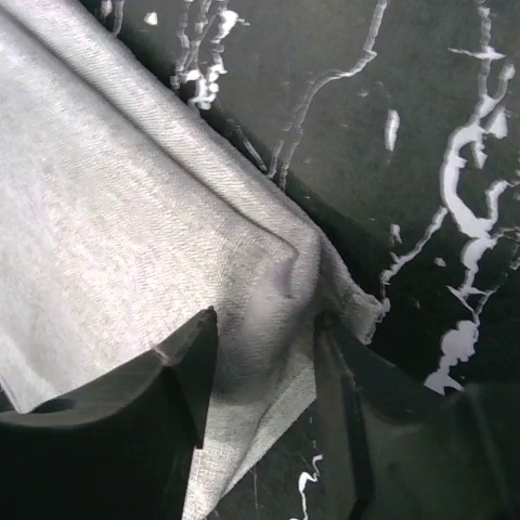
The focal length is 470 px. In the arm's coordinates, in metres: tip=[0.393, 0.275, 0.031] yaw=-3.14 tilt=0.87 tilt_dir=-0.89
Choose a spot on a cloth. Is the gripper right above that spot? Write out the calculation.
Cloth: pixel (121, 228)
Where the gripper would land: (264, 319)
Error right in the image: about -0.076 m
Error up in the image: about 0.022 m
Image right, in the arm's axes = (cos(yaw), sin(yaw)) = (cos(-3.14), sin(-3.14)) = (-1.000, -0.002)
Image up, in the arm's axes = (-sin(yaw), cos(yaw)) = (0.002, -1.000)
Move = error right * image right + error up * image up = -0.076 * (-1.000, -0.002) + 0.022 * (0.002, -1.000) = (0.076, -0.022) m
New position = tip + move = (0.393, 0.275) + (0.076, -0.022) = (0.469, 0.253) m
Distance to move = sqrt(0.076^2 + (-0.022)^2) = 0.079 m
Lined up (within 0.02 m)? 0.079 >= 0.02, so no
